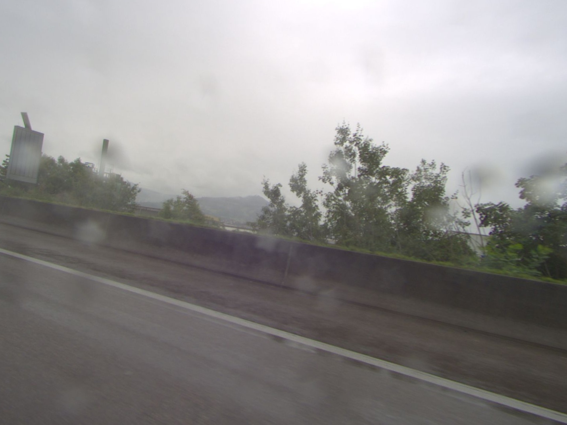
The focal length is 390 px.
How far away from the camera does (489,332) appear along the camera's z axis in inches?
307

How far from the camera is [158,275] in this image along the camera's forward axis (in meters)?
8.62

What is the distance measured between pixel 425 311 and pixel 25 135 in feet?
58.9

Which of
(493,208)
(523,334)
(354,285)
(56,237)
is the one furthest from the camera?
(493,208)

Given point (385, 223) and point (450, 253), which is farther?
point (385, 223)

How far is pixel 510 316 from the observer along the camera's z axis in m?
7.88

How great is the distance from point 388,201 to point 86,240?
1248 centimetres

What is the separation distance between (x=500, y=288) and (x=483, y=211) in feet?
35.4

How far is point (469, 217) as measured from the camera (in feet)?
44.6

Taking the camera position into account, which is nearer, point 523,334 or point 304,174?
point 523,334

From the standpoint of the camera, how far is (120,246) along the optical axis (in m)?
12.4

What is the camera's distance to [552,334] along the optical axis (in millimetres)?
7489

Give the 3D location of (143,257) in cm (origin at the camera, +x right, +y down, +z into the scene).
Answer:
(-430, 133, 1169)

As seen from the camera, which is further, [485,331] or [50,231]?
[50,231]

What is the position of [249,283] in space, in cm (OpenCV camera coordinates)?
(-87, 170, 971)

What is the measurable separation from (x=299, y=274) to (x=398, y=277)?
2.33m

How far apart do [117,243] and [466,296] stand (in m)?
10.2

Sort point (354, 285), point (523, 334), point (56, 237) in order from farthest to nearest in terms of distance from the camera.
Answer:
point (56, 237)
point (354, 285)
point (523, 334)

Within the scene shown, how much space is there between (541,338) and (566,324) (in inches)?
19.3

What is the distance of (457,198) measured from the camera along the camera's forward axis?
16.4 meters

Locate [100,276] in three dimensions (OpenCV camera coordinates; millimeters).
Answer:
(-3676, 1230, 7544)

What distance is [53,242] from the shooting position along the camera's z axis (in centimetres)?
1190

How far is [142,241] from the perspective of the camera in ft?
40.2
